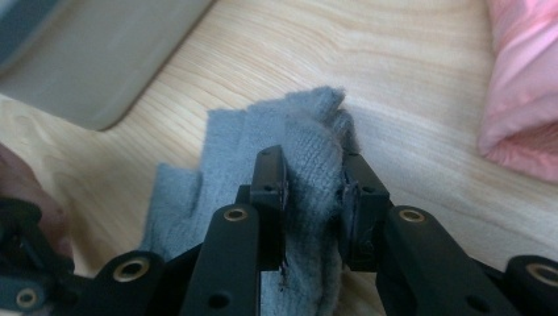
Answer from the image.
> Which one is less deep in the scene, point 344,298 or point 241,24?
point 344,298
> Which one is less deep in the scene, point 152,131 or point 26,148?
point 152,131
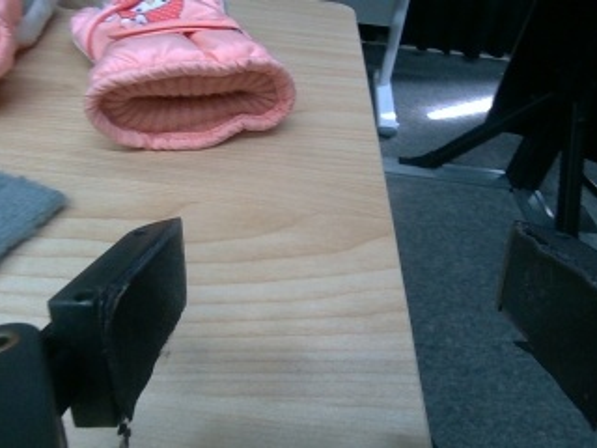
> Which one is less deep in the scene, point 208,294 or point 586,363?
point 586,363
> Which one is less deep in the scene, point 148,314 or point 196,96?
point 148,314
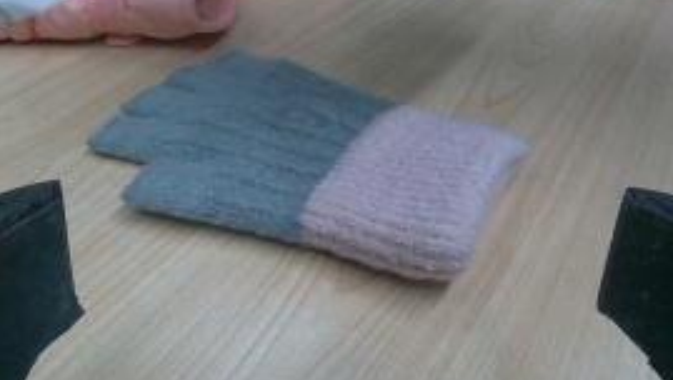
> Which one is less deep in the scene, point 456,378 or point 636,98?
point 456,378
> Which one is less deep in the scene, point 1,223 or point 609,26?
point 1,223
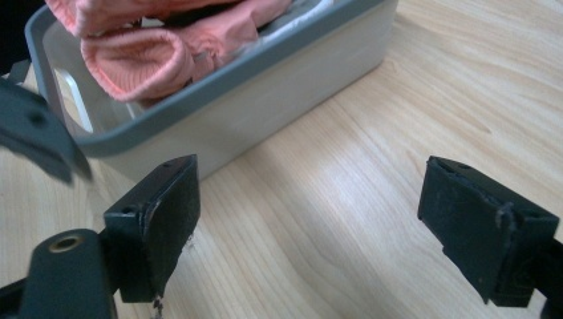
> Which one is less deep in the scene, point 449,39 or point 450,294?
point 450,294
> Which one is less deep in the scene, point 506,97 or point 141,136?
point 141,136
